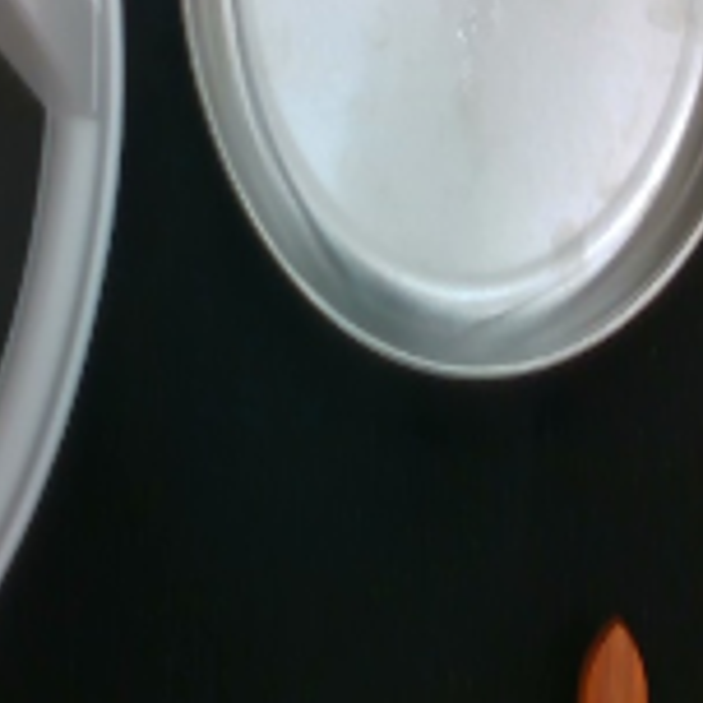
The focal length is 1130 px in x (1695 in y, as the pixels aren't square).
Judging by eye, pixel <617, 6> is 0.33 m from the camera.
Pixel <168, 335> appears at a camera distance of 0.32 m.
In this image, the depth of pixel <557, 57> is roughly 0.33 m.
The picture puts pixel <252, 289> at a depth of 0.32 m.
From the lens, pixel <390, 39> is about 0.32 m away.
